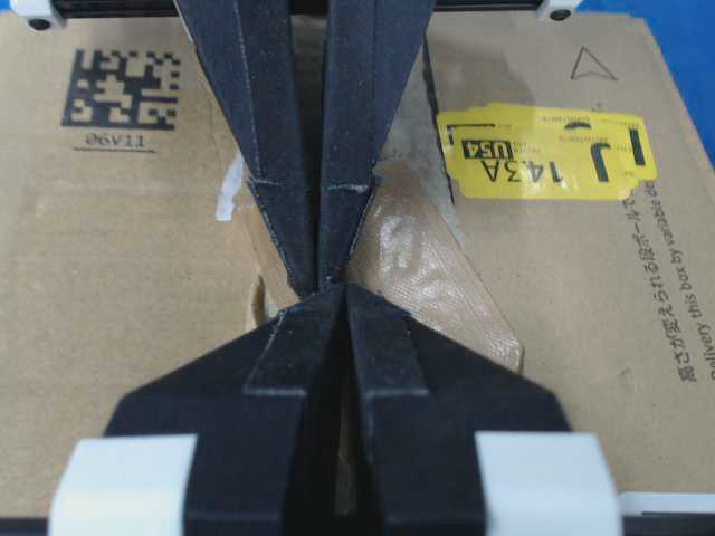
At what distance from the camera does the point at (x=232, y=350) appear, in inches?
4.6 inches or so.
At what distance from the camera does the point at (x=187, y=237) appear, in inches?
7.1 inches or so.
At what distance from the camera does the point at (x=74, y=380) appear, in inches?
6.3 inches or so.
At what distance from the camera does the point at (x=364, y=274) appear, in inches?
6.8 inches or so.
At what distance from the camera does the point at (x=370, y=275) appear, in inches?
6.8 inches or so.
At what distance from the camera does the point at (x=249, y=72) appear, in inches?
5.8 inches or so.
